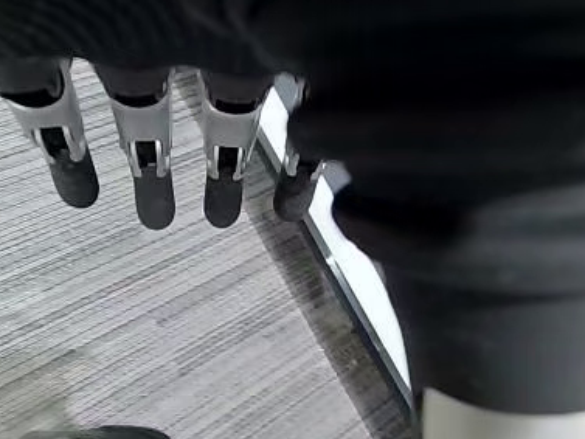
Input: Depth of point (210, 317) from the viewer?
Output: Somewhere near 561 mm.
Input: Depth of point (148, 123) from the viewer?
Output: Somewhere near 152 mm.
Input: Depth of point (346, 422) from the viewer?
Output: Somewhere near 589 mm.
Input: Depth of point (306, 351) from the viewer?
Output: Somewhere near 600 mm.
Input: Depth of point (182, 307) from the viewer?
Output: Somewhere near 550 mm.
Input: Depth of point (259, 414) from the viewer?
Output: Somewhere near 547 mm.
